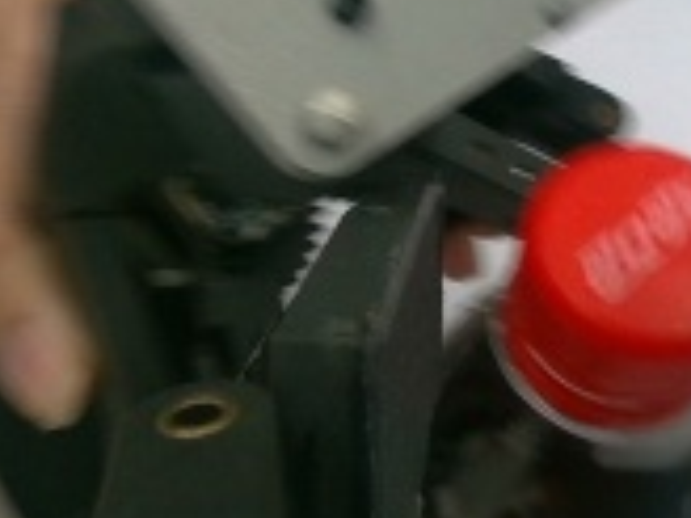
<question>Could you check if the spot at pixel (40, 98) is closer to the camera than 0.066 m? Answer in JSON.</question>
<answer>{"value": false}</answer>
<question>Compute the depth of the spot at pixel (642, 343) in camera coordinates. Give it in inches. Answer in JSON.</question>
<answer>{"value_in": 4.2}</answer>
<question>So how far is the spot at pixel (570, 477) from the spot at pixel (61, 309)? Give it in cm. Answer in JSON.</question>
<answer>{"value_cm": 8.3}</answer>
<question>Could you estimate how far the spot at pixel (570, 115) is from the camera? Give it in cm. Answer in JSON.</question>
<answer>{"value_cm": 17.7}</answer>
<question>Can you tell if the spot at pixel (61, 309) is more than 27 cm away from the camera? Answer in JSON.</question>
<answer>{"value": false}</answer>
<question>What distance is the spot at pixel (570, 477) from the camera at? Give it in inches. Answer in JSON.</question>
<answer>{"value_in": 5.2}</answer>
